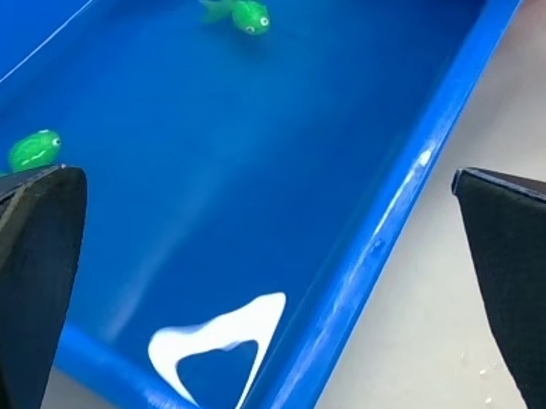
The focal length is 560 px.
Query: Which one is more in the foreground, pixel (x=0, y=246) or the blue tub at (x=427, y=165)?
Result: pixel (x=0, y=246)
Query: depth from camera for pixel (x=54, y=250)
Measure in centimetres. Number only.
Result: 7.8
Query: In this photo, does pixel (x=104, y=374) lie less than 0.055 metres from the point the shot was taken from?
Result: no
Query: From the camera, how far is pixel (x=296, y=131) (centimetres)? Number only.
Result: 24.9
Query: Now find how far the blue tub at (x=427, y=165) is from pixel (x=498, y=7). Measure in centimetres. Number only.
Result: 8.2
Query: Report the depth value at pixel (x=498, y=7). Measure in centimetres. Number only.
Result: 20.7
